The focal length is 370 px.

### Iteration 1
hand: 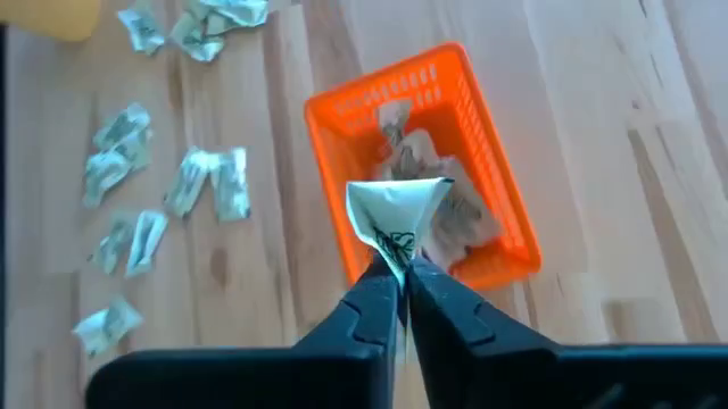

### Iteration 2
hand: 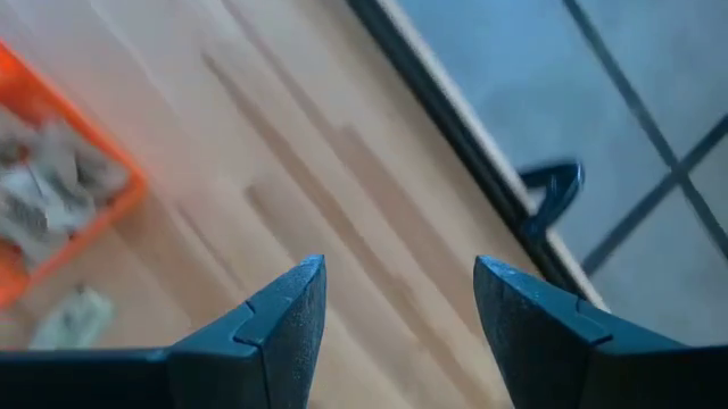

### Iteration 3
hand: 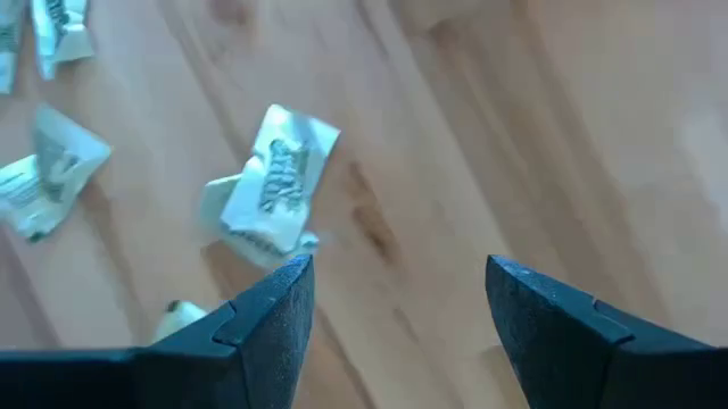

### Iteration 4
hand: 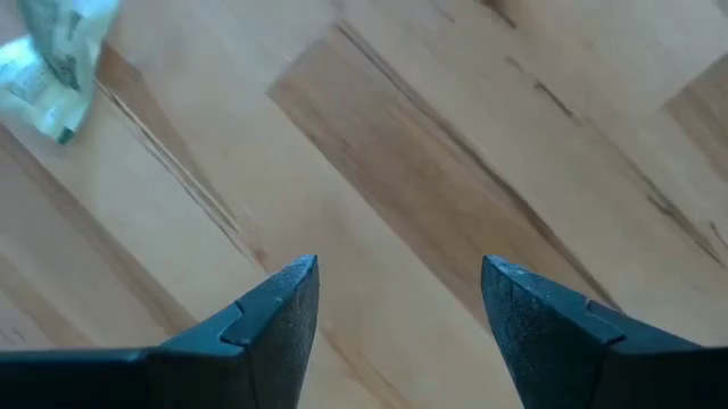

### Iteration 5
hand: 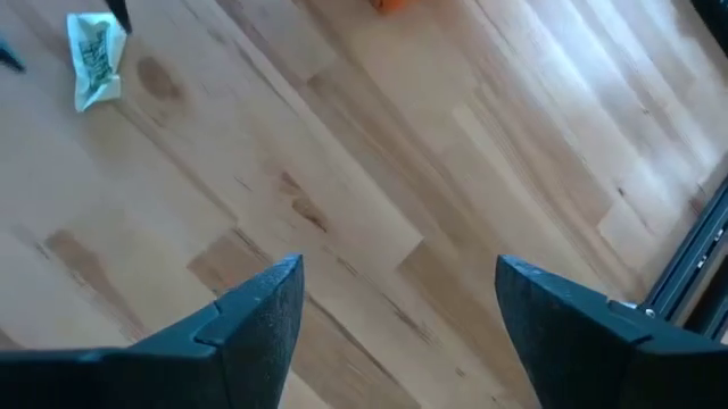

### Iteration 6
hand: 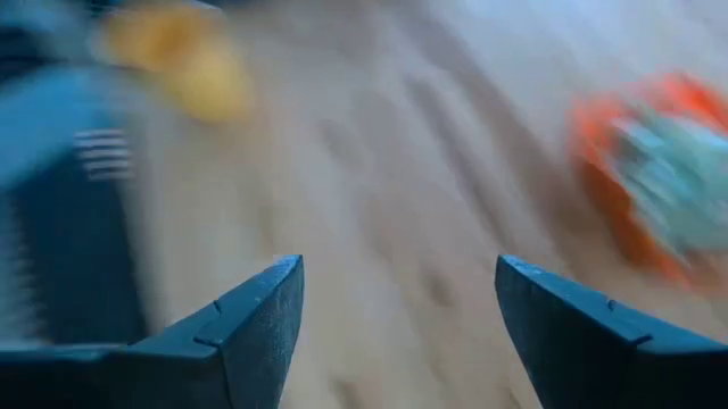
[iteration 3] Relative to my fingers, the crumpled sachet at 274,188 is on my left.
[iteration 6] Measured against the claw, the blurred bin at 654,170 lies right.
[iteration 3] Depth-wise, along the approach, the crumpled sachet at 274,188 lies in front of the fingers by 6.0 centimeters.
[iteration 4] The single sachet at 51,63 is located 15.1 centimeters from the end effector's fingertips.
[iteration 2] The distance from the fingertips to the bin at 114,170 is 25.9 centimeters.
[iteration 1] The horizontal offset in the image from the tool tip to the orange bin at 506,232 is 8.1 centimeters right.
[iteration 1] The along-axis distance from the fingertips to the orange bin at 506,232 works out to 12.8 centimeters.
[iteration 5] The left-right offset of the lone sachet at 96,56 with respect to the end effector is 17.9 centimeters left.
